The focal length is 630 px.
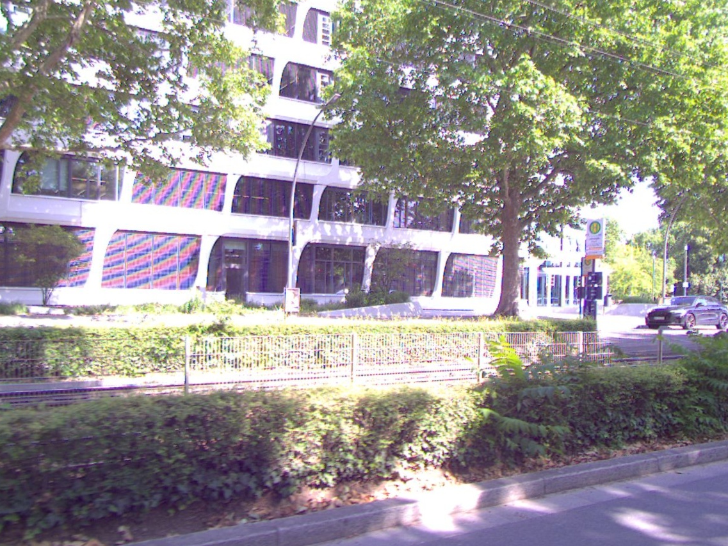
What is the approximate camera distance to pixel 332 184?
40430 mm

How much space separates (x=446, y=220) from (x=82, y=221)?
2490 centimetres

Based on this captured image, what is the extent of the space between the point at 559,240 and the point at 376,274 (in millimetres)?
51456

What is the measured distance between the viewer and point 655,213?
47.0 meters

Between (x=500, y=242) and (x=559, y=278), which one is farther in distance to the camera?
(x=559, y=278)

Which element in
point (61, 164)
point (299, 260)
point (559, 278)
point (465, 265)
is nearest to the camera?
point (61, 164)

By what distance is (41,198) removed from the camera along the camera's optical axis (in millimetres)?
30547

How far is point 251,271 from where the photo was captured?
37.2m

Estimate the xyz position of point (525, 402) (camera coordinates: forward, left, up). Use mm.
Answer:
(5797, -1453, -1130)

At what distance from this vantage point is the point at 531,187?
33.1 metres

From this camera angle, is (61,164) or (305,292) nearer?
(61,164)

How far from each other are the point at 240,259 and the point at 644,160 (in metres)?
21.7

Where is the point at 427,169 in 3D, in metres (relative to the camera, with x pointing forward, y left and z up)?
(34.86, -3.39, 5.39)

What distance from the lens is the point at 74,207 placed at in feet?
103

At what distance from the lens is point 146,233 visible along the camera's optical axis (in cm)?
3377

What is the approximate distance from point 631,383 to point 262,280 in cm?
3216

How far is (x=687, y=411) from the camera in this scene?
23.1ft

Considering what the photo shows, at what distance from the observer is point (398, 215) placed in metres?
43.5

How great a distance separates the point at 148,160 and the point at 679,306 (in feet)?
84.7

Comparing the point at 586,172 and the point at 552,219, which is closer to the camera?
the point at 586,172

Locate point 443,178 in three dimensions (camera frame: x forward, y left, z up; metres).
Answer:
(34.71, -4.23, 4.92)

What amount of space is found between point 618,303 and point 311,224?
76.8 feet

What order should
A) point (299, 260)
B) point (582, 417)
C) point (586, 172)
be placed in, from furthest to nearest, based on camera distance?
point (299, 260) > point (586, 172) > point (582, 417)
